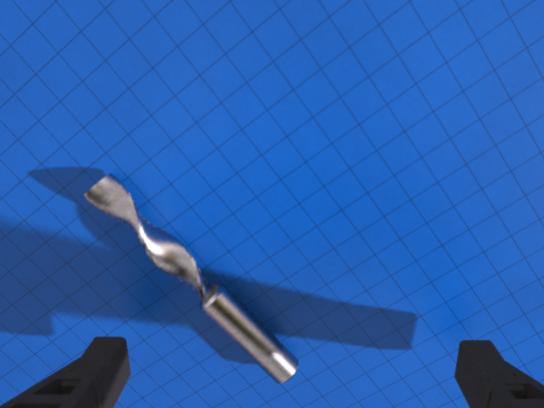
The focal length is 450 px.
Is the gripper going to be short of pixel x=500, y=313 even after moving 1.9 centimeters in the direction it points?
No
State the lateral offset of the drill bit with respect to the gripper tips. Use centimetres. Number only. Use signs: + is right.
-3.0
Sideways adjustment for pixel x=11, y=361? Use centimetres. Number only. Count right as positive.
-9.5
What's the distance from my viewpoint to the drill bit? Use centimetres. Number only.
12.6
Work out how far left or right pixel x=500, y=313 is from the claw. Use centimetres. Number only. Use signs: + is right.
+6.3
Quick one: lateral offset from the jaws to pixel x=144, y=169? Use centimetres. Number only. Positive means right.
-4.1
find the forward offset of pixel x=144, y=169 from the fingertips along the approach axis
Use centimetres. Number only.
1.1
